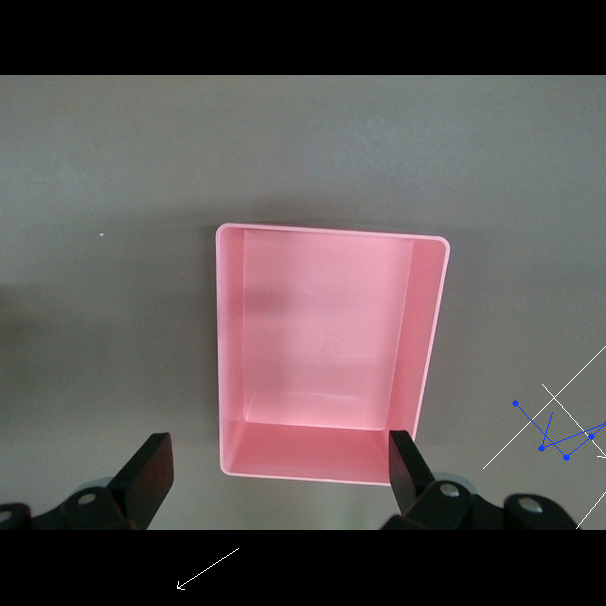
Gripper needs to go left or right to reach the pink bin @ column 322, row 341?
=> right
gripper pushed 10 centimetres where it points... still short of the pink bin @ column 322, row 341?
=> Yes.
